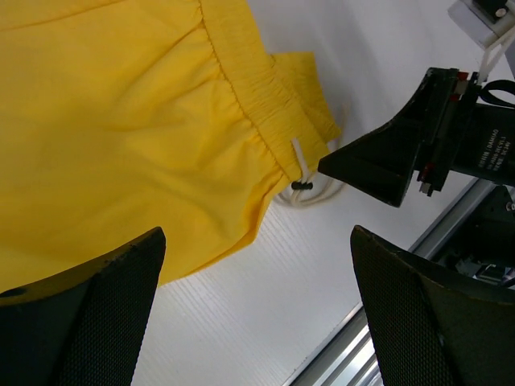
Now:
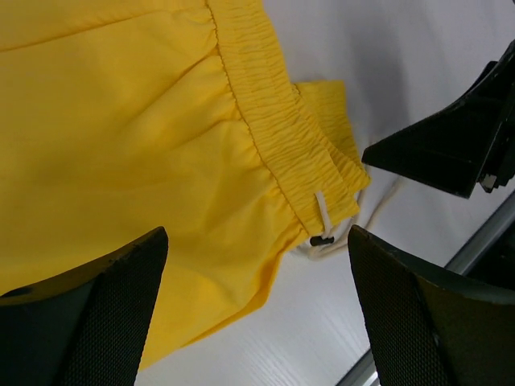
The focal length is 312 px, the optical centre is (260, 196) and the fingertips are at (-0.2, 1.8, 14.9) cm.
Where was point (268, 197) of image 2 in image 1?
[251, 143]
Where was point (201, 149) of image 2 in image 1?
[192, 102]
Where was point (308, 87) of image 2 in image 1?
[282, 54]
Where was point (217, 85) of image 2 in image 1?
[203, 52]
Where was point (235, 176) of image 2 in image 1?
[222, 124]
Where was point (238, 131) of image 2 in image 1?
[223, 88]
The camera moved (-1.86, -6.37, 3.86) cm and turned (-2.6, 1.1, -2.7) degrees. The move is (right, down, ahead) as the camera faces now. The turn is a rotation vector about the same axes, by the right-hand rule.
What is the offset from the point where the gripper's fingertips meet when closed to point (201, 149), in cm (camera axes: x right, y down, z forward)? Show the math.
Match in image 1: (192, 102)
Lens distortion: small
Corrected for the turn = (192, 102) rotated by (2.6, -1.1, 2.7) degrees = (190, 83)
Disparity in y = 83 - 149 = -66 px
Pixels from centre = 83 - 196 = -113 px
Depth = (focal length × move down - pixels from centre × move ahead) / disparity = (312 × (-6.37) - (-113) × 3.86) / (-66) = (-1987.44 - (-436.18)) / (-66) = -1551.26 / (-66) = 23.5 cm
Right of the camera = (x - centre x) × depth / focal length = (201 - 260) × 23.5 / 312 = -4.4 cm
Down from the camera = (y - centre y) × depth / focal length = (149 - 196) × 23.5 / 312 = -3.5 cm
From the fingertips = (right, down, depth) - fingertips = (-4.4, -3.5, 23.5) - (-0.2, 1.8, 14.9) = (-4.2, -5.3, 8.6) cm
If I closed now, would that point be between the fingertips? no
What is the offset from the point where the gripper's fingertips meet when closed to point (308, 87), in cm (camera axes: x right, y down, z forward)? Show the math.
Match in image 1: (282, 54)
Lens distortion: small
Corrected for the turn = (282, 54) rotated by (2.6, -1.1, 2.7) degrees = (284, 38)
Disparity in y = 38 - 87 = -49 px
Pixels from centre = 38 - 196 = -158 px
Depth = (focal length × move down - pixels from centre × move ahead) / disparity = (312 × (-6.37) - (-158) × 3.86) / (-49) = (-1987.44 - (-609.88)) / (-49) = -1377.56 / (-49) = 28.1 cm
Right of the camera = (x - centre x) × depth / focal length = (308 - 260) × 28.1 / 312 = 4.3 cm
Down from the camera = (y - centre y) × depth / focal length = (87 - 196) × 28.1 / 312 = -9.8 cm
From the fingertips = (right, down, depth) - fingertips = (4.3, -9.8, 28.1) - (-0.2, 1.8, 14.9) = (4.5, -11.6, 13.2) cm
If I closed now, would that point be between the fingertips? no
